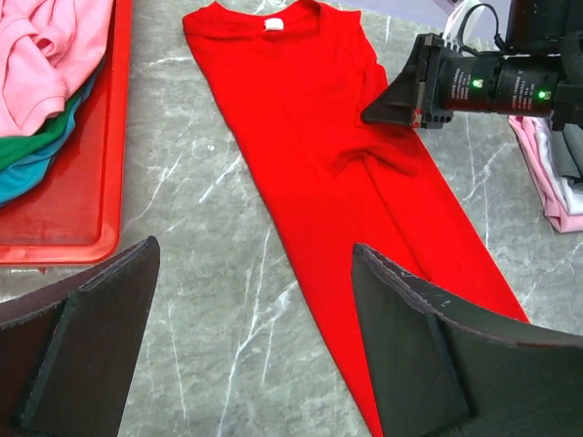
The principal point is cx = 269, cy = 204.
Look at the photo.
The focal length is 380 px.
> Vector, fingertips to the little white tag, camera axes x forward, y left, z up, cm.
(35.1, -1.0, 25.5)
